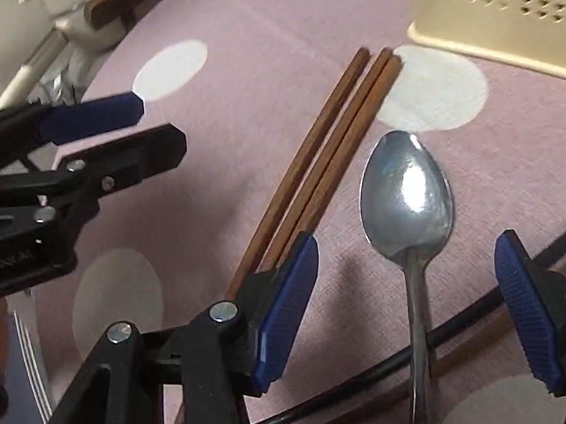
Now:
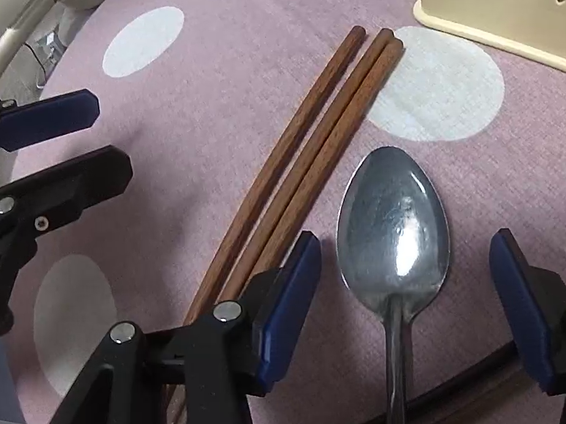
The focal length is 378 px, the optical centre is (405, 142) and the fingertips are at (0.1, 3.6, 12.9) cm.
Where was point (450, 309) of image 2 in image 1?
[457, 256]
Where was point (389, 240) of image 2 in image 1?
[403, 204]
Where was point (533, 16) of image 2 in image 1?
[506, 28]
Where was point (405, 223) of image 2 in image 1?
[414, 190]
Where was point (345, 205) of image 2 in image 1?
[365, 180]
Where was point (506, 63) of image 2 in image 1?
[488, 68]
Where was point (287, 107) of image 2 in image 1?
[309, 114]
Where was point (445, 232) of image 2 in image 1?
[447, 197]
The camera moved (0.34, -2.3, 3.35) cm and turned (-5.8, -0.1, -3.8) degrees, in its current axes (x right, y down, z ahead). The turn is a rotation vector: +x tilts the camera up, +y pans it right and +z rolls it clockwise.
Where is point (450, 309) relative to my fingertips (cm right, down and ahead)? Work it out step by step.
Match in image 1: (457, 256)
Lens distortion: too large to triangulate
Estimated depth: about 11.4 cm
Right of the camera: about 1.5 cm
Down from the camera: about 5.5 cm
Offset = (right, down, depth) - fingertips = (1.5, 5.5, 11.4) - (0.1, 3.6, 12.9) = (1.4, 1.9, -1.5) cm
Between the fingers? maybe
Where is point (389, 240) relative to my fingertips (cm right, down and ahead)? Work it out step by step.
Match in image 1: (403, 204)
Lens distortion: small
With the camera's turn undone = (403, 204) rotated by (5.8, 0.1, 3.8) degrees = (401, 165)
Parallax in y = 165 - 240 = -75 px
Pixels from centre = 165 - 142 = 23 px
Depth = (focal length * move down - pixels from centre * move ahead) / parallax = (378 * (-2.3) - 23 * 3.35) / (-75) = (-869.4 - 77.05) / (-75) = -946.45 / (-75) = 12.6 cm
Right of the camera = (x - centre x) * depth / focal length = (389 - 405) * 12.6 / 378 = -0.5 cm
Down from the camera = (y - centre y) * depth / focal length = (240 - 142) * 12.6 / 378 = 3.3 cm
Offset = (right, down, depth) - fingertips = (-0.5, 3.3, 12.6) - (0.1, 3.6, 12.9) = (-0.6, -0.3, -0.3) cm
Between the fingers? yes
